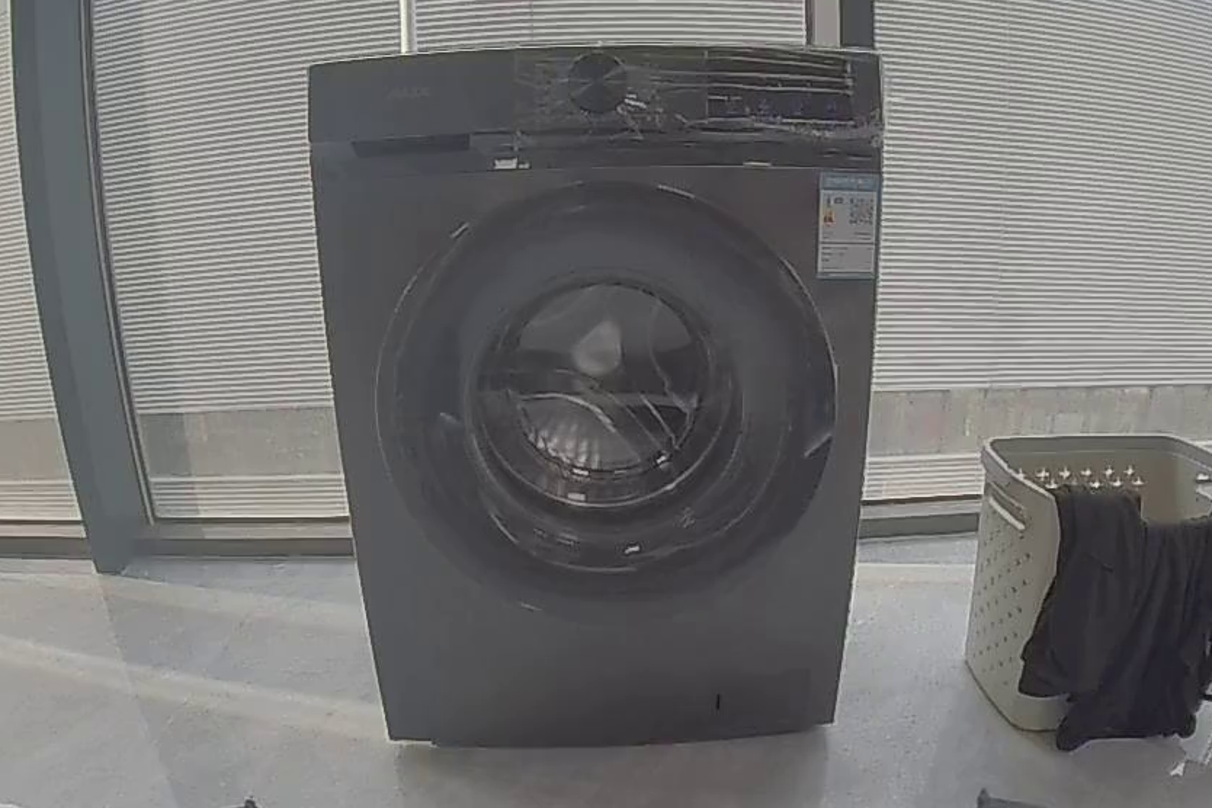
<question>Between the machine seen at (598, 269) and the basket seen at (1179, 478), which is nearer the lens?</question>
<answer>The machine is closer to the camera.</answer>
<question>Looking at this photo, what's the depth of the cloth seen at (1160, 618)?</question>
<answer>Close to 31.2 inches.</answer>
